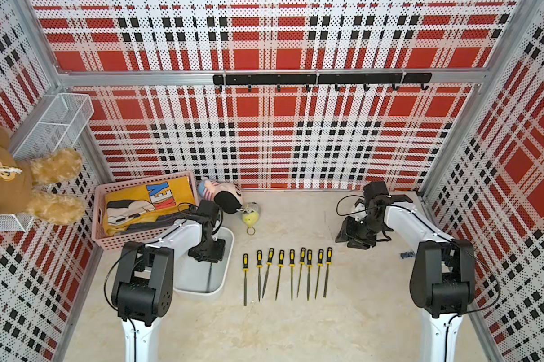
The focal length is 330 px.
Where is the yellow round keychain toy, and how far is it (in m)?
(250, 219), 1.107 m
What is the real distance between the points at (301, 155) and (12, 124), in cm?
83.8
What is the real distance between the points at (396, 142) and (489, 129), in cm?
26.2
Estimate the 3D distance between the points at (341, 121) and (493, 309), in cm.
71.1
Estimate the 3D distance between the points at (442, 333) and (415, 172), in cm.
76.5
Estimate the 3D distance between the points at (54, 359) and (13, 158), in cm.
55.0
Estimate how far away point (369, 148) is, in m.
1.151
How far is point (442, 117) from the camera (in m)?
1.046
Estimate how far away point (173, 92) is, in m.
0.972
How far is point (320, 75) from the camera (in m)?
0.900
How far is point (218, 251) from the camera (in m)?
0.956
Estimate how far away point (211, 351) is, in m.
0.871
